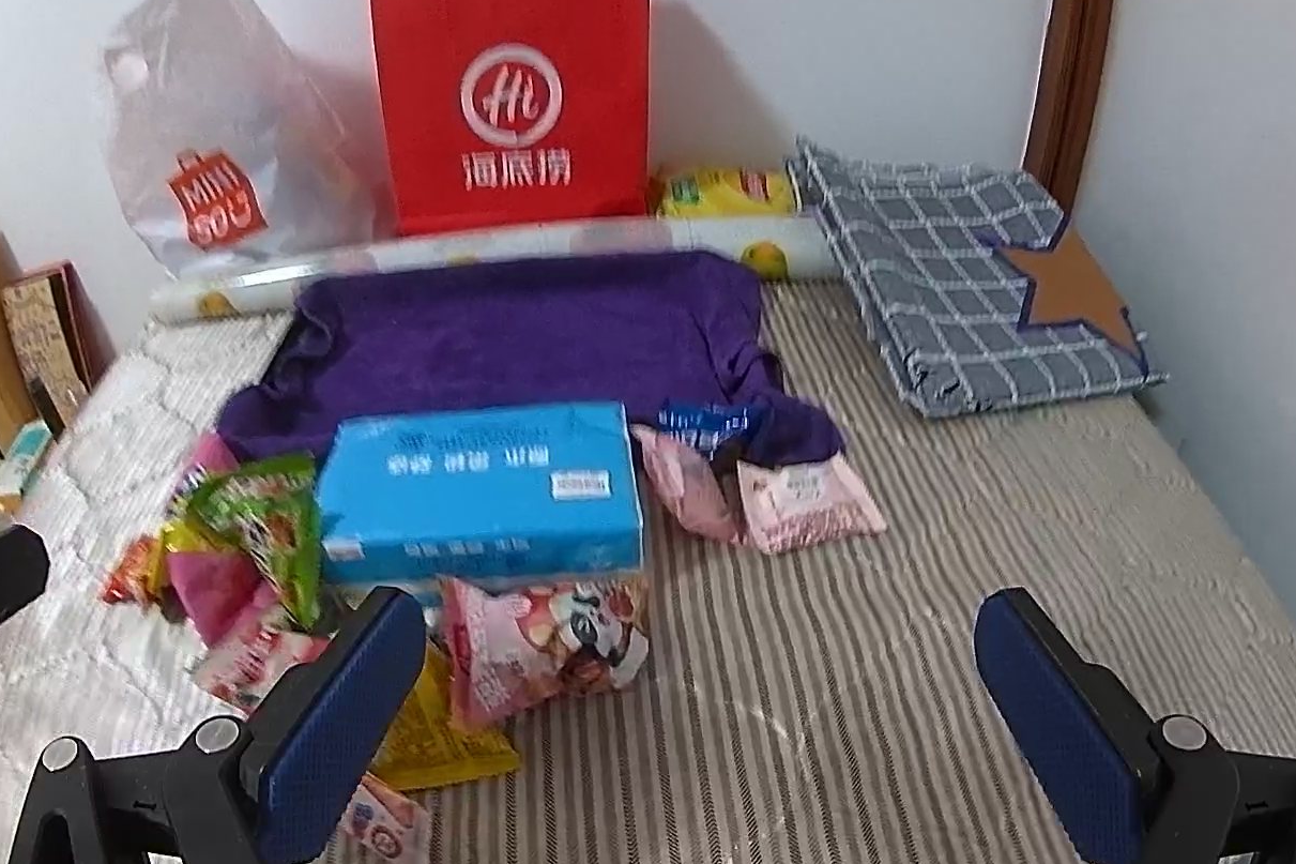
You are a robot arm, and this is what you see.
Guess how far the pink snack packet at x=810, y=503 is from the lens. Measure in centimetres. The pink snack packet at x=810, y=503 is at a depth of 34.4 centimetres.
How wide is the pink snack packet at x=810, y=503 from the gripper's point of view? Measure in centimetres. The pink snack packet at x=810, y=503 has a width of 4.5 centimetres.
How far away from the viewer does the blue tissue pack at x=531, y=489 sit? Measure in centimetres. The blue tissue pack at x=531, y=489 appears at a camera distance of 28.4 centimetres.
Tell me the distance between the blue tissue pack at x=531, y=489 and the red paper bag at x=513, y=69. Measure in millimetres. The red paper bag at x=513, y=69 lies at a distance from the blue tissue pack at x=531, y=489 of about 363 millimetres.
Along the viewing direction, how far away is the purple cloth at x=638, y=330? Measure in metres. The camera is separated from the purple cloth at x=638, y=330 by 0.482 metres.
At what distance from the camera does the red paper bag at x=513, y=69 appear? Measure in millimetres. Relative to the camera, the red paper bag at x=513, y=69 sits at a depth of 463 millimetres.
